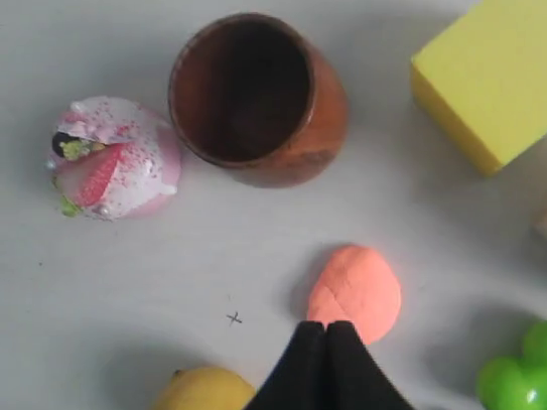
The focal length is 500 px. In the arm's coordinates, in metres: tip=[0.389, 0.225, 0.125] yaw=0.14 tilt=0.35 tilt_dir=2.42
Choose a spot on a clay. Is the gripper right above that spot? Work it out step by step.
Clay: at (355, 292)
Where the gripper would land: (383, 258)
Error right in the picture: about -0.014 m
Error up in the picture: about -0.018 m
Picture right, in the arm's axes = (cos(yaw), sin(yaw)) = (cos(0.14), sin(0.14)) = (0.990, 0.140)
Picture up, in the arm's axes = (-sin(yaw), cos(yaw)) = (-0.140, 0.990)
Move = error right * picture right + error up * picture up = -0.014 * (0.990, 0.140) + (-0.018) * (-0.140, 0.990) = (-0.011, -0.020) m
Goal = tip + move = (0.389, 0.225) + (-0.011, -0.020) = (0.378, 0.205) m
Length of the move = sqrt((-0.011)^2 + (-0.020)^2) = 0.023 m
Lined up (within 0.02 m)? 0.023 >= 0.02, so no
